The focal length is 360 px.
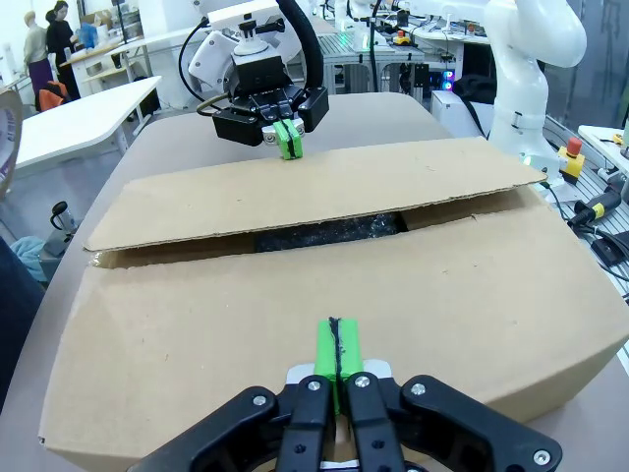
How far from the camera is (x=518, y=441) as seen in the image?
0.219 ft

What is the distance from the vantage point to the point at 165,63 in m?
3.06

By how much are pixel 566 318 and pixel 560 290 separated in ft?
0.07

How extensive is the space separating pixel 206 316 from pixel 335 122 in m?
0.52

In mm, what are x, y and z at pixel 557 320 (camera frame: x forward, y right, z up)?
(162, 137, -45)

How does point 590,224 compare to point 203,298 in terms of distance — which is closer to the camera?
point 203,298

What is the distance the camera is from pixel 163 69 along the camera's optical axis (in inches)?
122.55

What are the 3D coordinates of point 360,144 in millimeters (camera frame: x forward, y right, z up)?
(554, 78, 154)

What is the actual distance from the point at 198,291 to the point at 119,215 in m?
0.12

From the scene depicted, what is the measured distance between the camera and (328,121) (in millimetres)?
632

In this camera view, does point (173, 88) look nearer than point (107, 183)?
No

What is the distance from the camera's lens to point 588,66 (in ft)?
7.22

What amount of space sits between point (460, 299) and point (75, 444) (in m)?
0.21

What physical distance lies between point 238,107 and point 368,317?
0.26 m

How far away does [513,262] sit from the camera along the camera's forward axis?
19.7 centimetres

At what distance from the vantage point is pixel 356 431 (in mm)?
82

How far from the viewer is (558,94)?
8.800 ft

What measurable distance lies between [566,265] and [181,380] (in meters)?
0.24

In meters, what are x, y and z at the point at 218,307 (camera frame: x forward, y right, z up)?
(0.189, -0.051, -0.037)

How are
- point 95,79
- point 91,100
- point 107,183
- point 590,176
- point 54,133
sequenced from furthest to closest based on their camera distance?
point 95,79, point 91,100, point 54,133, point 590,176, point 107,183

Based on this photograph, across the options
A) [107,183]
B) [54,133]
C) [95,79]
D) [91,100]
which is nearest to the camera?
[107,183]

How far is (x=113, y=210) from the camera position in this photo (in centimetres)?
26.1

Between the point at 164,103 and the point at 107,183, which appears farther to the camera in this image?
the point at 164,103
